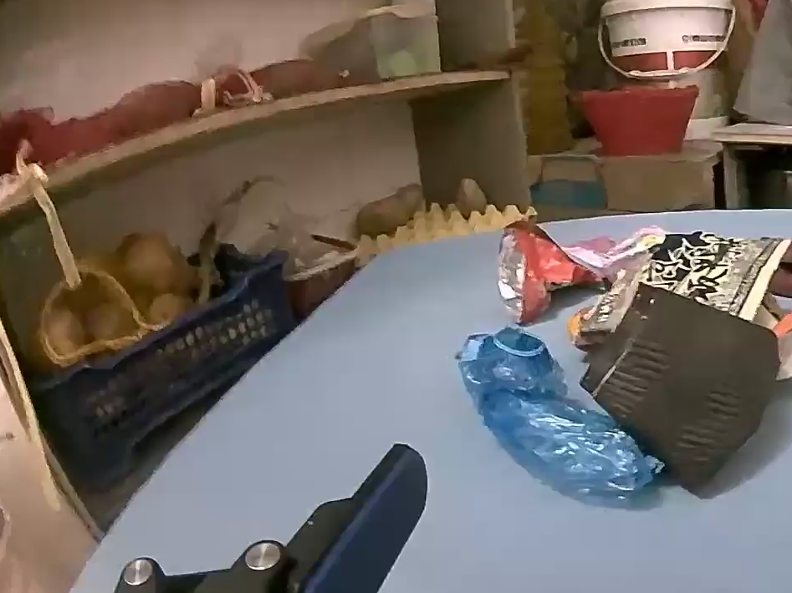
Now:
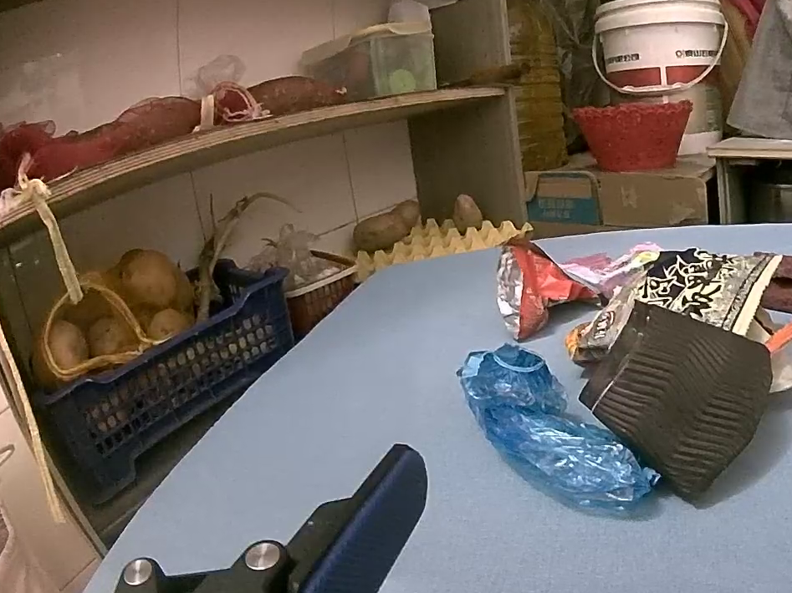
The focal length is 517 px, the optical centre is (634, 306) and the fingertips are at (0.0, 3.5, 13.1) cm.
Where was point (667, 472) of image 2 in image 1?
[670, 460]
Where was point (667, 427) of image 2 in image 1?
[670, 414]
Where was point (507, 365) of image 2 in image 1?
[507, 348]
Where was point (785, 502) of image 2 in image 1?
[788, 493]
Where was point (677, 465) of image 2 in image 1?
[679, 454]
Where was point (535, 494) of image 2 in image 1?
[533, 481]
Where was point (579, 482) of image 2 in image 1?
[579, 469]
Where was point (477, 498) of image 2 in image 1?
[473, 486]
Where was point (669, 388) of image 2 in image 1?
[673, 374]
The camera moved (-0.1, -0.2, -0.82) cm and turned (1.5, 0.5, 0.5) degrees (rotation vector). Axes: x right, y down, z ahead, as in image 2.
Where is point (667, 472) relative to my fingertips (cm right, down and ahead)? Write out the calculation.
In image 1: (670, 460)
Lens distortion: small
Corrected for the turn = (670, 460) rotated by (-1.5, -0.5, -0.5) degrees = (667, 474)
Parallax in y = 474 - 472 = 2 px, too small to triangulate
Depth ≈ 21.6 cm
Right of the camera ≈ 1.4 cm
Down from the camera ≈ 7.2 cm
From the fingertips = (right, down, depth) - fingertips = (1.4, 7.2, 21.6) - (0.0, 3.5, 13.1) = (1.4, 3.7, 8.5) cm
If I closed now, would that point be between the fingertips? no
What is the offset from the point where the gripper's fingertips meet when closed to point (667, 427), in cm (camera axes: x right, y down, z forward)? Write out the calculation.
In image 1: (670, 414)
Lens distortion: small
Corrected for the turn = (670, 414) rotated by (-1.5, -0.5, -0.5) degrees = (667, 428)
Parallax in y = 428 - 427 = 1 px, too small to triangulate
Depth ≈ 21.5 cm
Right of the camera ≈ 1.4 cm
Down from the camera ≈ 5.2 cm
From the fingertips = (right, down, depth) - fingertips = (1.4, 5.2, 21.5) - (0.0, 3.5, 13.1) = (1.4, 1.7, 8.4) cm
If I closed now, would that point be between the fingertips? no
